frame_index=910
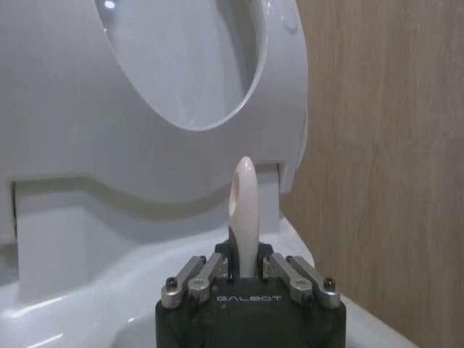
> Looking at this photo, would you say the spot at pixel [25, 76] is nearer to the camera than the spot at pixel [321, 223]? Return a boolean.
True
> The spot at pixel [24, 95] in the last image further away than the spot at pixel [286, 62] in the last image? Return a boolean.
False
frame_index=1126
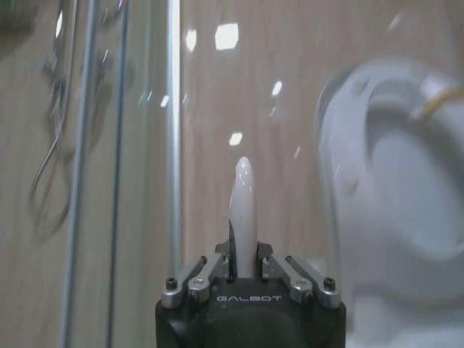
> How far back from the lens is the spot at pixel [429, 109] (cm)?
About 51.3 centimeters.
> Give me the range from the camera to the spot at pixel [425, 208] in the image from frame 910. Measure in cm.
About 47.0 centimeters.
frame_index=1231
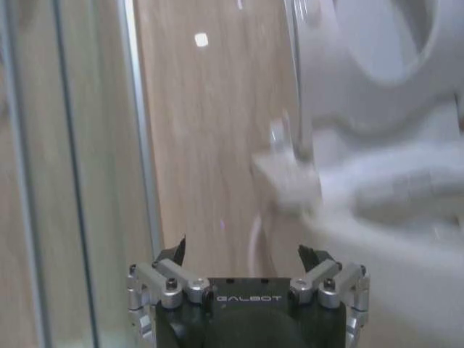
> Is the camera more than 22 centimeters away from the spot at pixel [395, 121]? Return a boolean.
True
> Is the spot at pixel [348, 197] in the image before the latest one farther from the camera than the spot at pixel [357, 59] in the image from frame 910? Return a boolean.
False
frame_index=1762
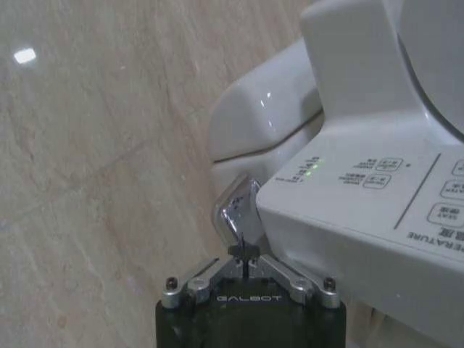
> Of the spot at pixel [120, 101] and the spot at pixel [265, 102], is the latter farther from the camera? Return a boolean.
False
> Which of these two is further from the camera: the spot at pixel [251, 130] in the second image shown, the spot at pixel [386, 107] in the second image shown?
The spot at pixel [251, 130] in the second image shown.
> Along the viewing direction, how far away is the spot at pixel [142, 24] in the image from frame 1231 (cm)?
About 80.9 centimeters.
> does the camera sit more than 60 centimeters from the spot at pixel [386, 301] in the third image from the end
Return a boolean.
False
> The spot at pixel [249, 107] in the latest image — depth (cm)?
About 24.7 centimeters.
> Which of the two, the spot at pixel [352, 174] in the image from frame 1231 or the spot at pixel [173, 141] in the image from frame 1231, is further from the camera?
The spot at pixel [173, 141] in the image from frame 1231.
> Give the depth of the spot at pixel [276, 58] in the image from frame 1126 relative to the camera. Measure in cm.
About 96.6 centimeters.
